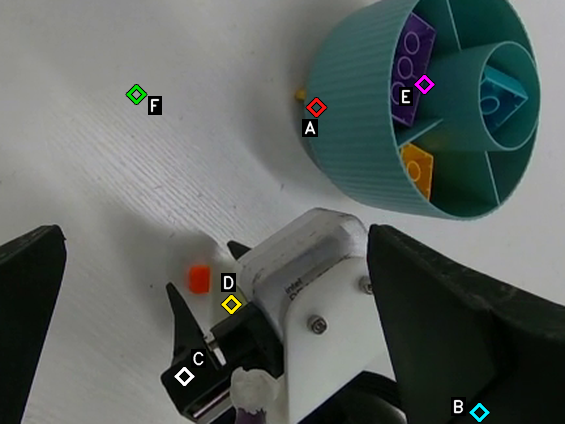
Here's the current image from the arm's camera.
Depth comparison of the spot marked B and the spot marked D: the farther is the spot marked D.
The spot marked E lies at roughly 31cm from the camera.
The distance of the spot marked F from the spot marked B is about 25cm.
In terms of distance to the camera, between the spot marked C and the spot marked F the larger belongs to the spot marked F.
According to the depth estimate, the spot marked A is 33cm from the camera.
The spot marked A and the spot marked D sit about 14cm from each other.
